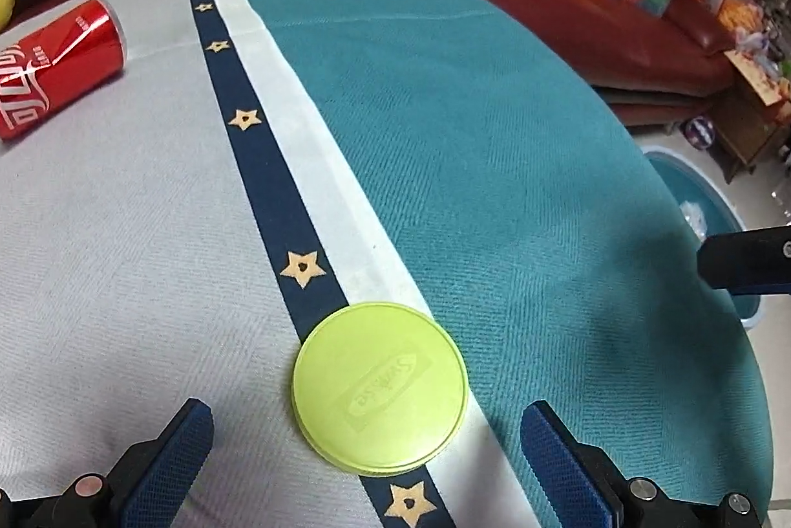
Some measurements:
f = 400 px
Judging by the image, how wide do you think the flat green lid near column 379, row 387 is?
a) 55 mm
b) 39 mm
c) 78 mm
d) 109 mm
a
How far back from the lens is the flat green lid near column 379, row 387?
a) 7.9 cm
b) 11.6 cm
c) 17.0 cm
b
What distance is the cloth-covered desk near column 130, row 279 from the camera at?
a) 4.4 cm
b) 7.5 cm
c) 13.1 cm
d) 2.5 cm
c
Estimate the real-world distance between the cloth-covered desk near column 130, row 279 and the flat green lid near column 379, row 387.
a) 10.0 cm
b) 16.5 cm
a
